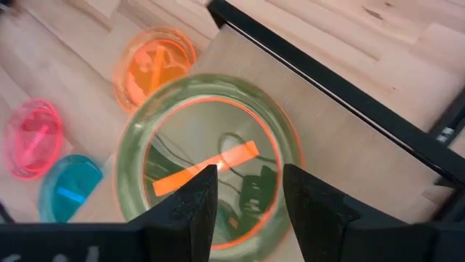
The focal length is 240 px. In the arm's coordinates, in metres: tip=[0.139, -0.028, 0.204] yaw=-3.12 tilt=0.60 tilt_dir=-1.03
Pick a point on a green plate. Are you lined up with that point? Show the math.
Green plate: pixel (211, 152)
Spot straight below the gripper: (276, 171)
Offset right in the picture ≈ -0.053 m
Offset up in the picture ≈ 0.015 m
Picture right, in the arm's axes = (cos(yaw), sin(yaw)) = (cos(-3.12), sin(-3.12)) = (-1.000, -0.022)
Picture up, in the arm's axes = (-sin(yaw), cos(yaw)) = (0.022, -1.000)
Move = offset right × picture right + offset up × picture up = -0.053 × (-1.000, -0.022) + 0.015 × (0.022, -1.000) = (0.053, -0.014) m
Goal = tip + move = (0.139, -0.028) + (0.053, -0.014) = (0.192, -0.042) m
Length of the move = √(0.053² + (-0.014)²) = 0.055 m
Lined up (within 0.02 m)? 0.055 ≥ 0.02, so no
